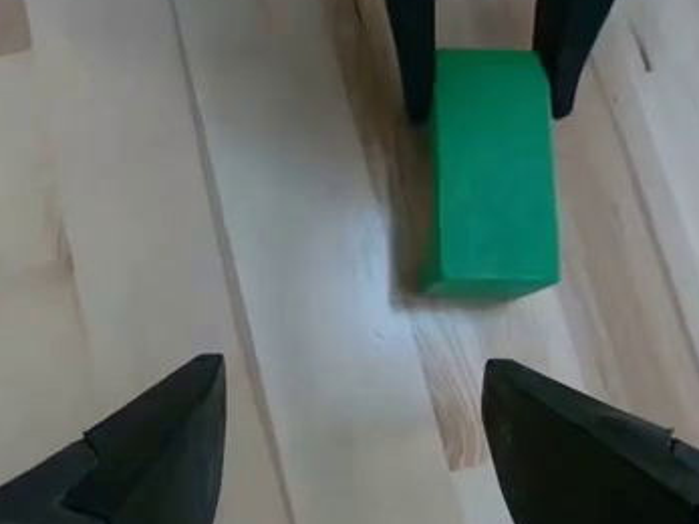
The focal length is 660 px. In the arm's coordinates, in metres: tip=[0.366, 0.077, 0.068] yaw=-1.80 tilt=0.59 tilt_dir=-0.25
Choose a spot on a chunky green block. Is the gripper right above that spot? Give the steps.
Chunky green block: pixel (496, 254)
Where the gripper would land: (338, 396)
Offset right in the image ≈ 0.037 m
Offset up in the image ≈ 0.032 m
Image right, in the arm's axes = (cos(yaw), sin(yaw)) = (cos(-1.80), sin(-1.80)) = (-0.227, -0.974)
Image up, in the arm's axes = (-sin(yaw), cos(yaw)) = (0.974, -0.227)
Move = offset right * image right + offset up * image up = 0.037 * (-0.227, -0.974) + 0.032 * (0.974, -0.227) = (0.023, -0.043) m
Goal = tip + move = (0.366, 0.077) + (0.023, -0.043) = (0.389, 0.034) m
Distance to move = sqrt(0.023^2 + (-0.043)^2) = 0.049 m
Lined up (within 0.02 m)? 0.049 >= 0.02, so no
